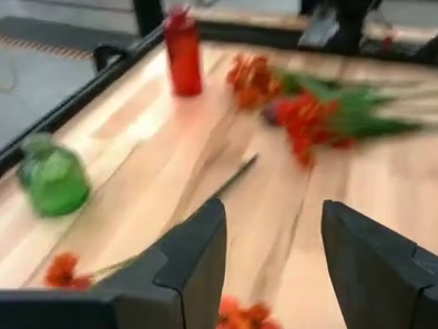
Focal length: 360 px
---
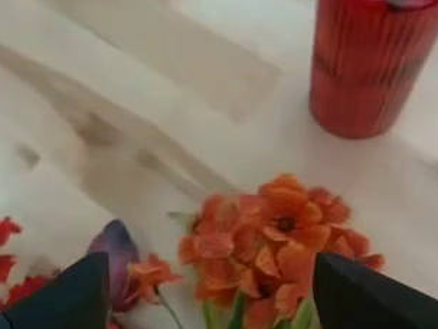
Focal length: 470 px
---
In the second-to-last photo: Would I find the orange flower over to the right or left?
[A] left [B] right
A
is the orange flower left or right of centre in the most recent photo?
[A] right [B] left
A
